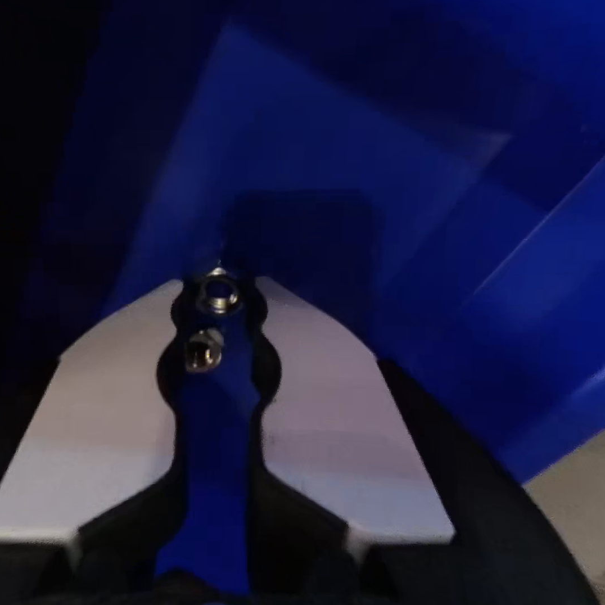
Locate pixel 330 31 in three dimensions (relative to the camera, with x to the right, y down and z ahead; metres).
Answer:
(0.005, -0.065, 0.114)

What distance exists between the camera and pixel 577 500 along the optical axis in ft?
0.75

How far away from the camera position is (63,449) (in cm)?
6.8

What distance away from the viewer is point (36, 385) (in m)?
0.08

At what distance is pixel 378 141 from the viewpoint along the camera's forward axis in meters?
0.13

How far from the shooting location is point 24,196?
3.86 inches

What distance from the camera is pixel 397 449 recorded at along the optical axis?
0.256 feet

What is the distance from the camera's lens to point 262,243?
141mm

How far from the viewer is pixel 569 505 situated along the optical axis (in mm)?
230

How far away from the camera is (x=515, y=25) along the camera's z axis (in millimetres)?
105
